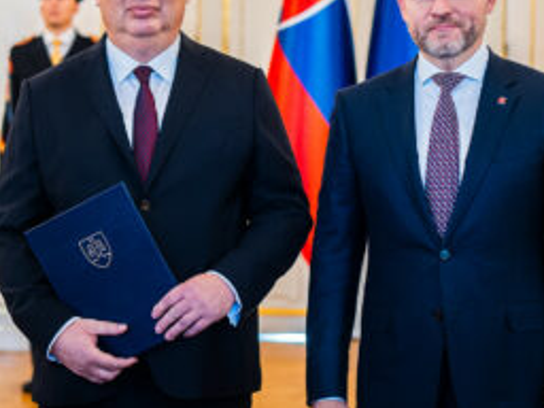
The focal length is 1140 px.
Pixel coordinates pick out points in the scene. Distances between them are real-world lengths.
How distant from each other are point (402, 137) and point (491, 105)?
0.16 meters

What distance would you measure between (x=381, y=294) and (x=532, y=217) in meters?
0.29

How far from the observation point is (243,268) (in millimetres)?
1987

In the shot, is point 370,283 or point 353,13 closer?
point 370,283

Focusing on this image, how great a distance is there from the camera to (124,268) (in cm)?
193

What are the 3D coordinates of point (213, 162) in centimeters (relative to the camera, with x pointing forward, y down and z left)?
(201, -7, 10)

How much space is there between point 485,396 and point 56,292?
29.9 inches

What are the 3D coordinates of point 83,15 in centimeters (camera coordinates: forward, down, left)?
(587, -97, 96)

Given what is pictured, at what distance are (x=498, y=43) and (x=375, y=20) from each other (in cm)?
221

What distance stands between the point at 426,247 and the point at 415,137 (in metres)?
0.19

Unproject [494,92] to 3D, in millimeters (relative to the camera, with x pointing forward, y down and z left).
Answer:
(1955, -193, -384)

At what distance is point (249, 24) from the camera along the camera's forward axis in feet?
20.5

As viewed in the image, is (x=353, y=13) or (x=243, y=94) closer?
(x=243, y=94)

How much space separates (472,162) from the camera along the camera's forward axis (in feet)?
6.29

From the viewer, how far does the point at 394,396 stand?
6.44ft

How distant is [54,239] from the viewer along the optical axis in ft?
6.39

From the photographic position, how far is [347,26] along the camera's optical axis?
13.5 ft

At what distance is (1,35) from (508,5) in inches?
107

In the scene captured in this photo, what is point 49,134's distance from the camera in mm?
2038

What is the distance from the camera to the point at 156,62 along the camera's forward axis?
80.9 inches
